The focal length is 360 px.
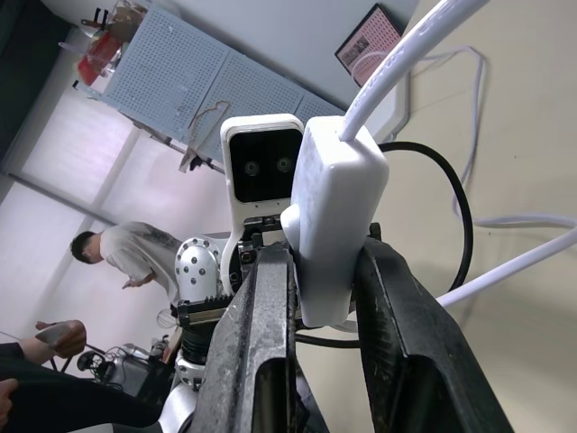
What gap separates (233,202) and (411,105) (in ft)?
1.428

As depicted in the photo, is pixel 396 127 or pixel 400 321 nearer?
pixel 400 321

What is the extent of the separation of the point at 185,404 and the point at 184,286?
120 mm

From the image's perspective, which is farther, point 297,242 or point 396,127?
point 396,127

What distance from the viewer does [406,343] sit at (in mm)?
60

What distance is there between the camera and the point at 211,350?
0.064 meters

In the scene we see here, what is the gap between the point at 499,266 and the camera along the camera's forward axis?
0.769 feet

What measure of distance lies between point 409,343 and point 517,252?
0.715ft

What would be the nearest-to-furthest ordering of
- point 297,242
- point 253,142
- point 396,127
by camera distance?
point 297,242 < point 253,142 < point 396,127

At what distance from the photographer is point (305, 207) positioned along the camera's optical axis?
3.28 inches

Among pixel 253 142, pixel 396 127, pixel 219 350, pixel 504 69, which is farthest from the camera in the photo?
pixel 396 127

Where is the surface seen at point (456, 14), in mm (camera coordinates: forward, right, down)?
(58, 29, -33)

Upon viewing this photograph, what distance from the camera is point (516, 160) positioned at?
28.5 centimetres

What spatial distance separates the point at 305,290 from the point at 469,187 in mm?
284

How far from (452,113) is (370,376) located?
0.413 metres

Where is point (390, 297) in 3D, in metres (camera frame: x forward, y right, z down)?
(0.068, 0.021, 0.016)

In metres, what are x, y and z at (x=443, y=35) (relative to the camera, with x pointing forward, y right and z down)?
(0.061, 0.028, -0.031)

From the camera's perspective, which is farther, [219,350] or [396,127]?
[396,127]

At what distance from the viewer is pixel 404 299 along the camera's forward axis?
68mm

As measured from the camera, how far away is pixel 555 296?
0.647 feet

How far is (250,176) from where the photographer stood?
19.5cm

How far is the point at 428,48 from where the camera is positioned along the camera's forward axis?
0.062 metres

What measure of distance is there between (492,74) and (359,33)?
93.8 cm
